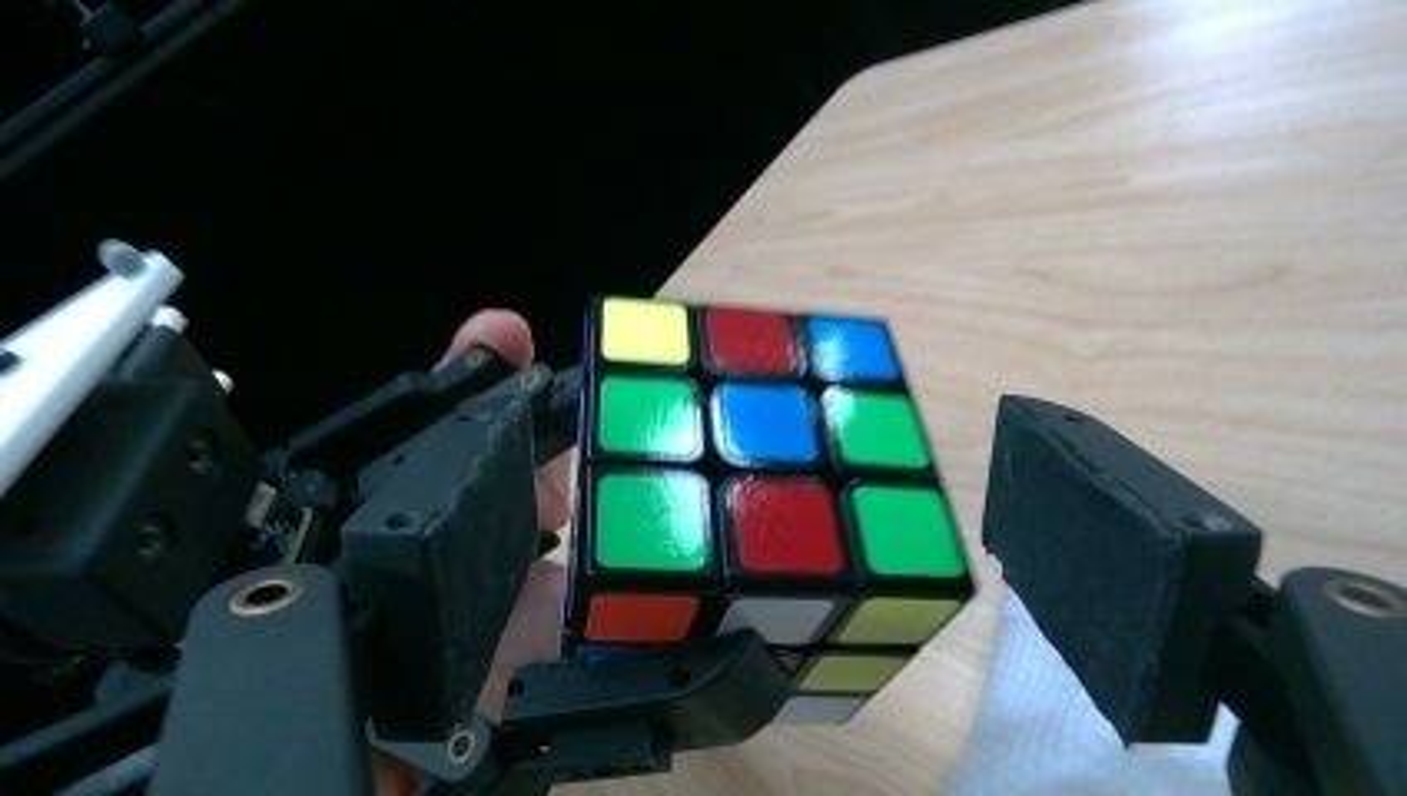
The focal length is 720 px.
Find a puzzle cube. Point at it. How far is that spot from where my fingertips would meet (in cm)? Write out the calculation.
Where the fingertips would meet: at (758, 440), depth ≈ 11.2 cm
Puzzle cube: at (764, 519), depth ≈ 10.0 cm
Forward = object depth - fingertip depth = 10.0 - 11.2 = -1.2 cm
Right of the fingertips ≈ 0.0 cm
Down from the fingertips ≈ 1.0 cm
Straight-line distance = √(forward² + right² + down²) = √((-1.2)² + 0.0² + 1.0²) = 1.6 cm
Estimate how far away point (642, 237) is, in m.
1.17
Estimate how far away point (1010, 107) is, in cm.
42.0
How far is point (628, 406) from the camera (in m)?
0.11
